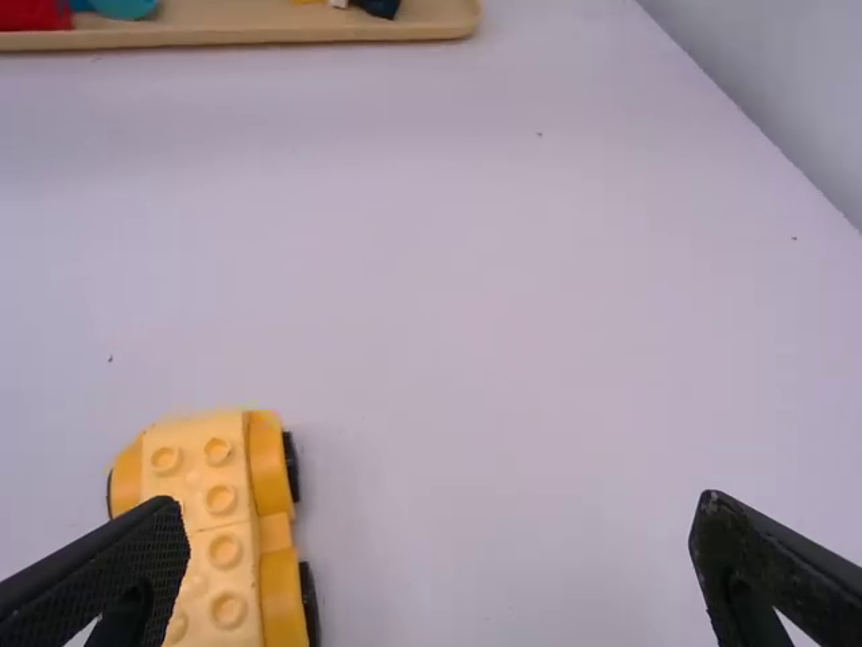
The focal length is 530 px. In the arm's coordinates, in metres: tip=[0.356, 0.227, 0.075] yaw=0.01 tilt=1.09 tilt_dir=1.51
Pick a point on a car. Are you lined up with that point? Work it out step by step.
Car: pixel (217, 541)
Where the gripper would land, going straight down: (397, 617)
Gap right in the picture ≈ -0.056 m
Gap up in the picture ≈ 0.014 m
Picture right, in the arm's axes = (cos(yaw), sin(yaw)) = (cos(0.01), sin(0.01)) = (1.000, 0.010)
Picture up, in the arm's axes = (-sin(yaw), cos(yaw)) = (-0.010, 1.000)
Move = gap right × picture right + gap up × picture up = -0.056 × (1.000, 0.010) + 0.014 × (-0.010, 1.000) = (-0.056, 0.013) m
Goal = tip + move = (0.356, 0.227) + (-0.056, 0.013) = (0.300, 0.240) m
Distance to move = √((-0.056)² + 0.013²) = 0.057 m
Lined up (within 0.02 m)? 0.057 ≥ 0.02, so no
